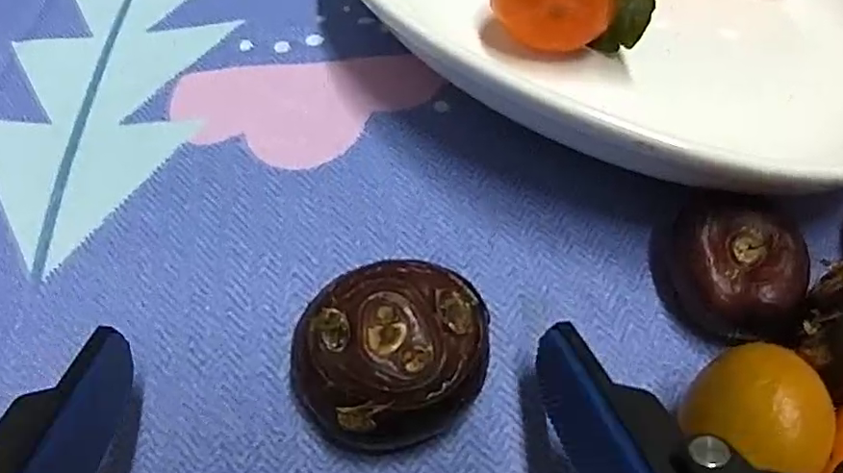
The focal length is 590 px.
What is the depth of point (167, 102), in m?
0.191
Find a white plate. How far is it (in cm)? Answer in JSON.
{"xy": [808, 83], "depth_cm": 17.2}
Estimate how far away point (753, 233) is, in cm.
11.8
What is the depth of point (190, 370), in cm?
13.0
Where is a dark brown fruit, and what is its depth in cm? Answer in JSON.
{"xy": [392, 347], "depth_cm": 10.7}
